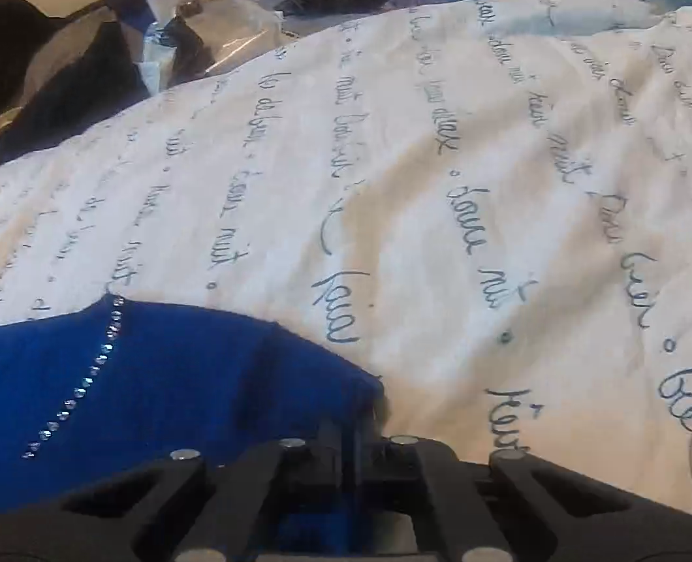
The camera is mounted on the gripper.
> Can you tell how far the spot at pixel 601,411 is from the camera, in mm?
143 mm
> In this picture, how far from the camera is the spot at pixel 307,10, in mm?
618 mm
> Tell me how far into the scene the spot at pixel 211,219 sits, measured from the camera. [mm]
276 mm
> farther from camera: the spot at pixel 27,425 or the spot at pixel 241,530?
the spot at pixel 27,425
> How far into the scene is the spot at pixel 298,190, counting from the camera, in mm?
274 mm
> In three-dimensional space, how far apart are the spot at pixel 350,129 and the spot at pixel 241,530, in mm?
284 mm
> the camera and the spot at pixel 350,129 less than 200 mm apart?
no
